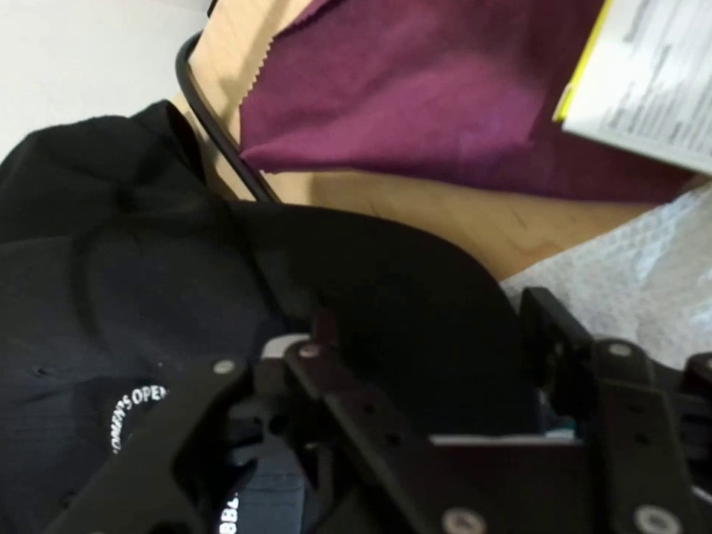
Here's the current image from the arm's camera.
Find the distance between the maroon cloth at pixel x=389, y=104 and the camera. In inches, please. Just the number.
=> 7.4
The point at x=450, y=40 and the maroon cloth at pixel x=389, y=104: distance? In inches, please. Just the number.
=> 1.1
The point at x=681, y=22 — depth? In inches, please. Just the number.
=> 4.3
Check whether the distance from the camera to the point at x=199, y=199 is below 4 inches. (yes/no)
=> No
Tell me if the point at x=17, y=331 is beyond 5 inches from the camera. (yes/no)
=> Yes
In three-dimensional space, how far apart are the point at x=199, y=199 and the point at x=17, y=331? In inches, please. Just the number.
=> 2.9
Tell me how far into the scene the point at x=486, y=196 sits, measured from the camera. In inches, please. Just the number.
=> 7.0
